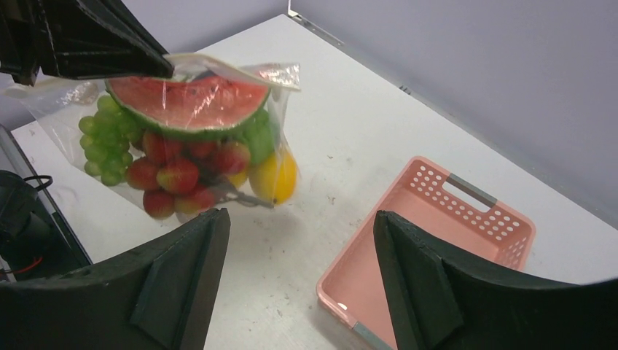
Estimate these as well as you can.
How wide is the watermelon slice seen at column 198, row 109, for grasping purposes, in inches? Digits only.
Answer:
2.0
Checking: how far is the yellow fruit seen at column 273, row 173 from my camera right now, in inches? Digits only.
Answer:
14.5
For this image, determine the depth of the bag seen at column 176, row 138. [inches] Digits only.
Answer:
11.4
